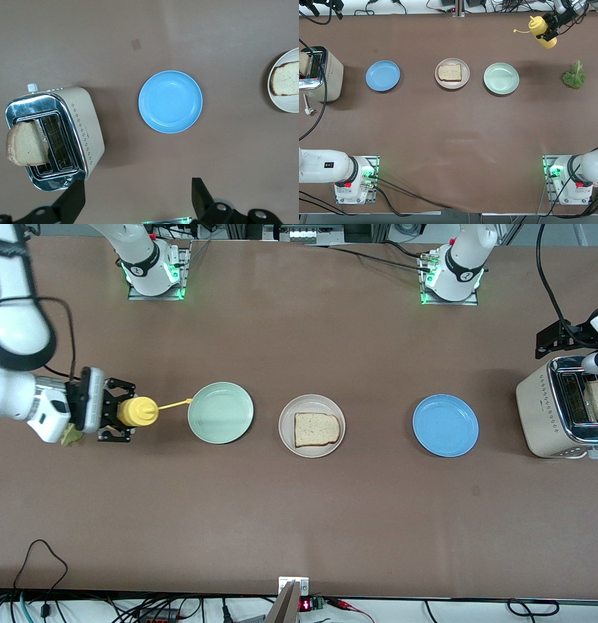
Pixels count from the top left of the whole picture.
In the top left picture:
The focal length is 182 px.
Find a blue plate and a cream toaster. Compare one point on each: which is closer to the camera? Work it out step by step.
Blue plate: pixel (170, 101), depth ≈ 57.8 cm
Cream toaster: pixel (88, 126), depth ≈ 50.2 cm
Compare the depths: 50.2 < 57.8
Answer: cream toaster
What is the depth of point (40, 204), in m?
0.678
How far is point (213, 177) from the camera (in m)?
0.645
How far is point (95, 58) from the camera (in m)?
0.558
